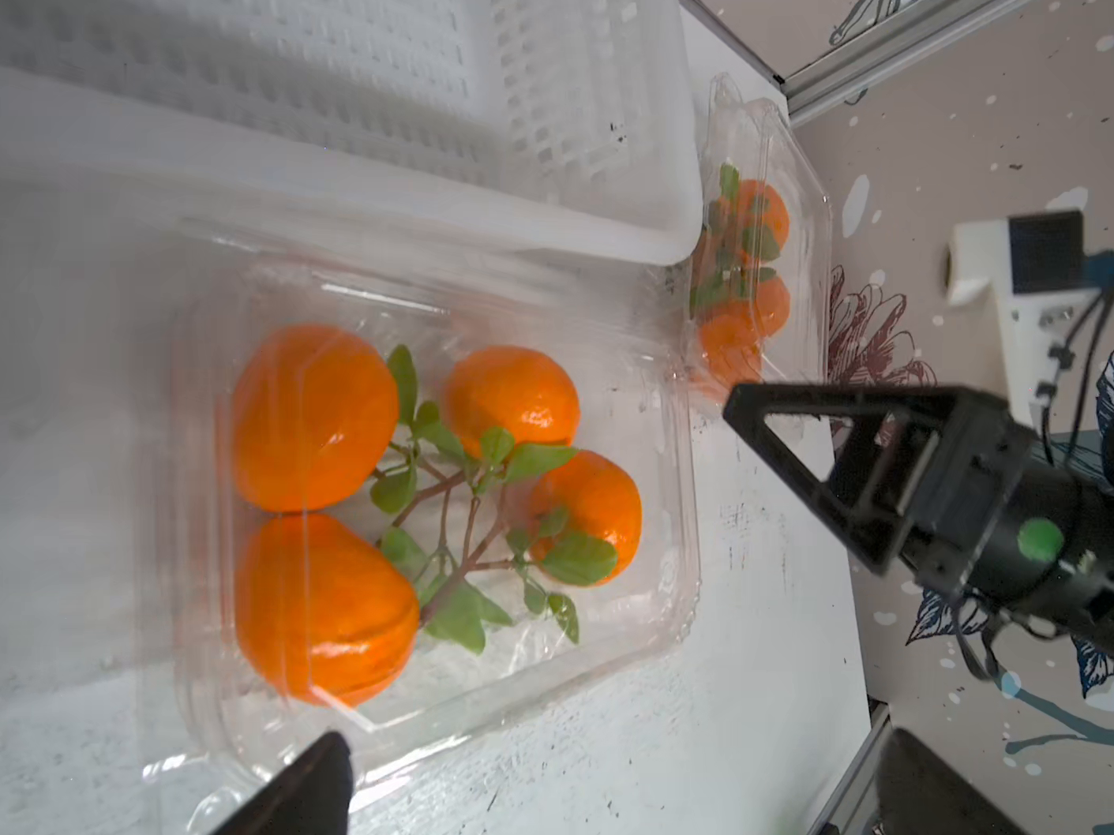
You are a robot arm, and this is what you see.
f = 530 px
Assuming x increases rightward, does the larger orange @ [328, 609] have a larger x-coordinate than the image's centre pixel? no
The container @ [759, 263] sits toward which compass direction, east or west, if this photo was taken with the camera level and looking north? east
